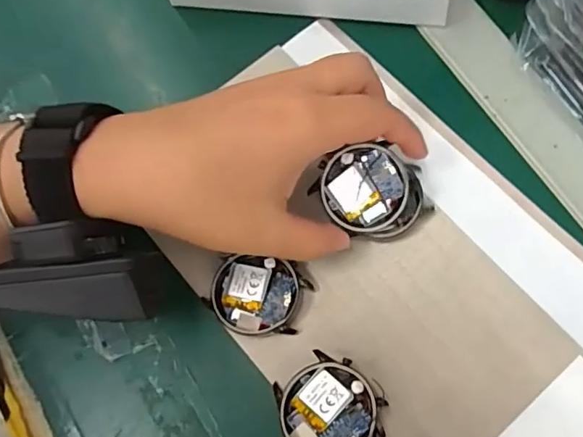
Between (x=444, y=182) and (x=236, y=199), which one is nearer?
(x=236, y=199)

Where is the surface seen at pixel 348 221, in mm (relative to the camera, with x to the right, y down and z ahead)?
(31, 2, 270)

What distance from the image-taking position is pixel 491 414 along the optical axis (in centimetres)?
24.1

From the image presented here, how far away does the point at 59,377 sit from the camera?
284 millimetres

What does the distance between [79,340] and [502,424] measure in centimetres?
22.2

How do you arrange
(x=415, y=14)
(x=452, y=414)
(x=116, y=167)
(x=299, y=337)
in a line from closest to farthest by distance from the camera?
(x=116, y=167) < (x=452, y=414) < (x=299, y=337) < (x=415, y=14)

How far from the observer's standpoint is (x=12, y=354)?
0.291m

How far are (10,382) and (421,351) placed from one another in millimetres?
211

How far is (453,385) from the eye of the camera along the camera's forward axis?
25.0 cm

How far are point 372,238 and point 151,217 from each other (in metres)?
0.112

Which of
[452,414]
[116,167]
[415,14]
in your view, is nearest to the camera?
[116,167]

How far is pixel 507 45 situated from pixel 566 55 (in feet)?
0.144

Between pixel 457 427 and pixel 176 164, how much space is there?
0.591ft

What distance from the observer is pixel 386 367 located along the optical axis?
0.845ft

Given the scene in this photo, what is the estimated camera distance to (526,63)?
0.299m

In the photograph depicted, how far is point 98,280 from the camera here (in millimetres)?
221

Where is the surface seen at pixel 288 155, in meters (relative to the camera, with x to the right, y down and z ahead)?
(0.001, -0.026, 0.223)

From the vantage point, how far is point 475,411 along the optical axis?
0.243 meters

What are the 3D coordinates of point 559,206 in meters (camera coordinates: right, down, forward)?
(0.151, -0.007, 0.272)

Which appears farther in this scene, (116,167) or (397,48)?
(397,48)

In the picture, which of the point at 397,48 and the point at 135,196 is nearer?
the point at 135,196

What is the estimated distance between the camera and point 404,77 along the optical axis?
314mm

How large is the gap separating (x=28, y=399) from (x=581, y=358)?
0.927 feet
